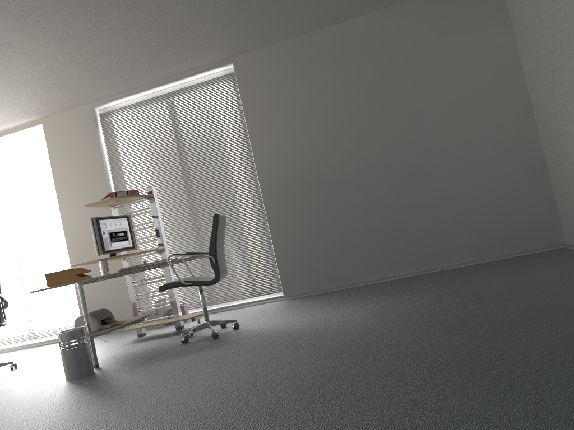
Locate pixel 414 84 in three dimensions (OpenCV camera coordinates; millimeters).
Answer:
(1414, -1451, 5510)

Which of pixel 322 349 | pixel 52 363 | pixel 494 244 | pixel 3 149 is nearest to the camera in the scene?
pixel 322 349

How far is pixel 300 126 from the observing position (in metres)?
5.84

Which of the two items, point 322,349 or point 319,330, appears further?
point 319,330

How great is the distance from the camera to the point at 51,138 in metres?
6.68

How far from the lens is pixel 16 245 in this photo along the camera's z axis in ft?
23.1

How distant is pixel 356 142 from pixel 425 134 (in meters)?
0.76

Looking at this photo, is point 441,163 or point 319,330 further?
point 441,163

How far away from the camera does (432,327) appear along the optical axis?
2.97m

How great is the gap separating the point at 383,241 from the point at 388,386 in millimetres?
3590

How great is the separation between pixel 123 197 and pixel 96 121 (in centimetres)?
204

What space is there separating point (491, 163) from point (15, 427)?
4819 mm

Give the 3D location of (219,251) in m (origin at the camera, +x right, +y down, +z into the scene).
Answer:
(-0.61, 0.33, 4.47)

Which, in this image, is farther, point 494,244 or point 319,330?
point 494,244

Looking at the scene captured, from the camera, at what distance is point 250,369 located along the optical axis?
2909 millimetres

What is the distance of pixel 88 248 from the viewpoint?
6.55 metres

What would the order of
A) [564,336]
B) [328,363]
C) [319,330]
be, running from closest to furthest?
[564,336] < [328,363] < [319,330]

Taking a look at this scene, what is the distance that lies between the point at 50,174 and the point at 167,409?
17.3ft

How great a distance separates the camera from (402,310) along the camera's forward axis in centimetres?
368

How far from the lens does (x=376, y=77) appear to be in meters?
5.61

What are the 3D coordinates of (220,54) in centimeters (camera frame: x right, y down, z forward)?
(-79, -189, 584)

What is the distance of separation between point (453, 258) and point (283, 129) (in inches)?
95.6

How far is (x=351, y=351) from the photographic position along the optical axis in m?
2.81
